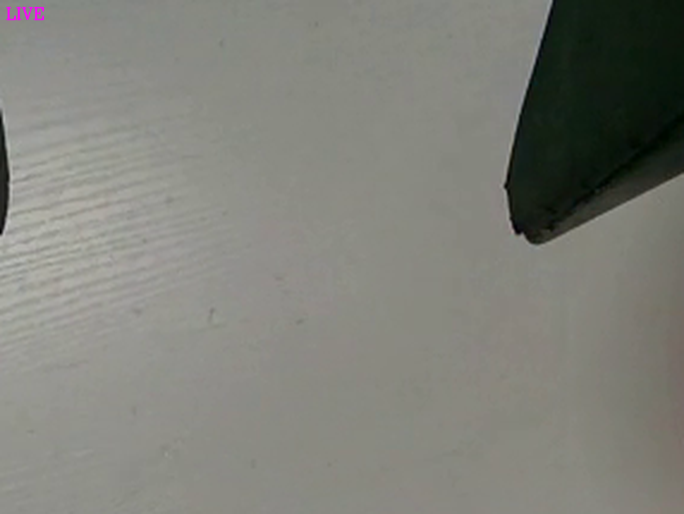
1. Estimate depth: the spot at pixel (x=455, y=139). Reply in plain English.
That's 405 millimetres.
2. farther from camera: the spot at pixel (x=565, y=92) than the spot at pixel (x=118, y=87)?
Nope
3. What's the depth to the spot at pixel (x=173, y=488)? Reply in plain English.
The depth is 359 millimetres.
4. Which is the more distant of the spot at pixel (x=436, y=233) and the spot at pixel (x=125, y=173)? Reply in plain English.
The spot at pixel (x=436, y=233) is further away.
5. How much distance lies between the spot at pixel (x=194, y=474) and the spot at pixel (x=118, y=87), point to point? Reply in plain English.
roughly 152 millimetres
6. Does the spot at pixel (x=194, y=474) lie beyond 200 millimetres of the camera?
Yep
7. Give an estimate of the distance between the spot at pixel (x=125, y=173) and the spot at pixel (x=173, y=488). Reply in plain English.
Somewhere around 125 millimetres.
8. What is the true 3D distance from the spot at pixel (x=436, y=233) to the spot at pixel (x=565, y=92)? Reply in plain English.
Close to 276 millimetres.
